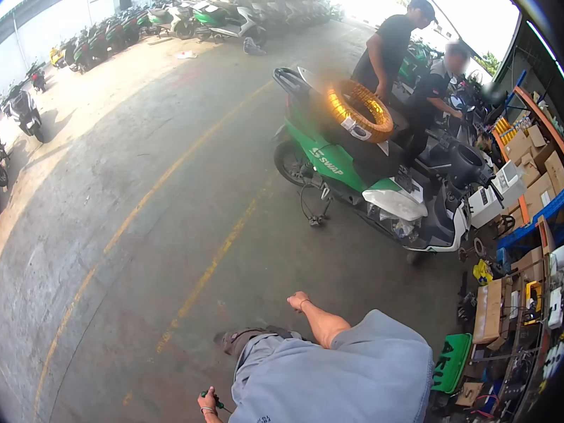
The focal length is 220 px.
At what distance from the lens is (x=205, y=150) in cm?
195.1

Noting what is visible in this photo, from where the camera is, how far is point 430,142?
2.263 metres

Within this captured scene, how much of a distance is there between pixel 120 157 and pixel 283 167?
1.625 m

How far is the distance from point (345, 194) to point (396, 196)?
335 mm

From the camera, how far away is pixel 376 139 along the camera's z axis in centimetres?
102.4

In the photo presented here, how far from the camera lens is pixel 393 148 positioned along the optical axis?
3.789ft

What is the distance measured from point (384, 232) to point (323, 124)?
89.8 centimetres

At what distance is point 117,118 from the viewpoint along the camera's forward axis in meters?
1.950

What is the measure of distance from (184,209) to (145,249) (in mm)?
452

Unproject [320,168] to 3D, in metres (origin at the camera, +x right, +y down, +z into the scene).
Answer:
(0.232, -0.255, 1.273)

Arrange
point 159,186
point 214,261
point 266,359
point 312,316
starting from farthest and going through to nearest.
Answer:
point 159,186, point 214,261, point 312,316, point 266,359

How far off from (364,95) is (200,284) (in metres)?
1.638

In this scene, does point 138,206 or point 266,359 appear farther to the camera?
point 138,206

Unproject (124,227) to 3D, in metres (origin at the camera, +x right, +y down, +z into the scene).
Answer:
(-1.316, 0.135, 1.470)

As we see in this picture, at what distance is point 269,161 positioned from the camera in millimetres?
2009

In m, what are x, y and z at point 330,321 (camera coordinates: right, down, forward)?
(0.122, 0.267, 0.475)

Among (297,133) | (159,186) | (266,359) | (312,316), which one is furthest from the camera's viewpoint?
(159,186)

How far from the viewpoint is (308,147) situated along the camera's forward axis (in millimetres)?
1212

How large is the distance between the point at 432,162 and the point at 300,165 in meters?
1.783

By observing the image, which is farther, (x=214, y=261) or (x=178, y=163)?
(x=178, y=163)

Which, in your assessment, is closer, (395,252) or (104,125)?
(395,252)

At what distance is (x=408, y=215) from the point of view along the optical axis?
122.5cm

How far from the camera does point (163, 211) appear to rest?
156.0 centimetres
